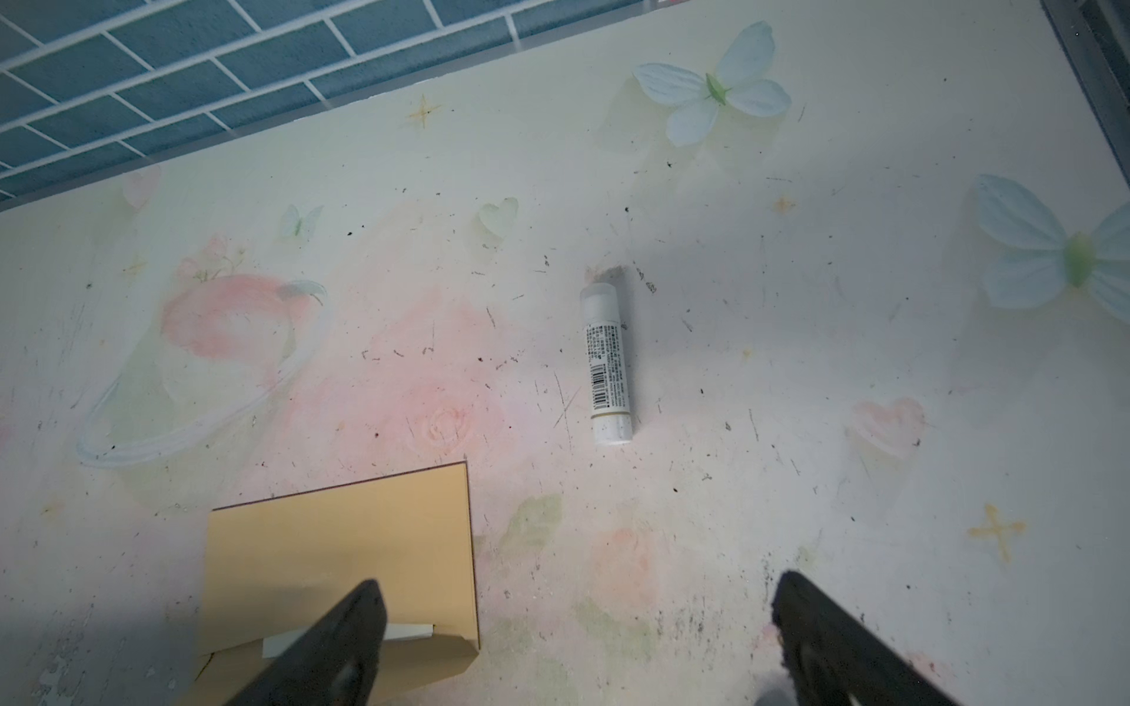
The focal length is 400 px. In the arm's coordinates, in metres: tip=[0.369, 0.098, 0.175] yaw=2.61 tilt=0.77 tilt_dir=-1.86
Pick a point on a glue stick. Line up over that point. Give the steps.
Glue stick: pixel (604, 366)
Where the gripper would land: (631, 531)
Gap right in the picture: about -0.009 m
Gap up in the picture: about 0.093 m
Picture right, in the arm's axes = (cos(yaw), sin(yaw)) = (cos(2.61), sin(2.61)) = (-0.862, 0.507)
Picture up, in the arm's axes = (-sin(yaw), cos(yaw)) = (-0.507, -0.862)
Move = gap right * picture right + gap up * picture up = -0.009 * (-0.862, 0.507) + 0.093 * (-0.507, -0.862) = (-0.039, -0.085) m
Goal = tip + move = (0.369, 0.098) + (-0.039, -0.085) = (0.330, 0.013) m
Distance to move = sqrt((-0.039)^2 + (-0.085)^2) = 0.094 m
Lined up before the move (within 0.02 m)? 0.094 >= 0.02, so no
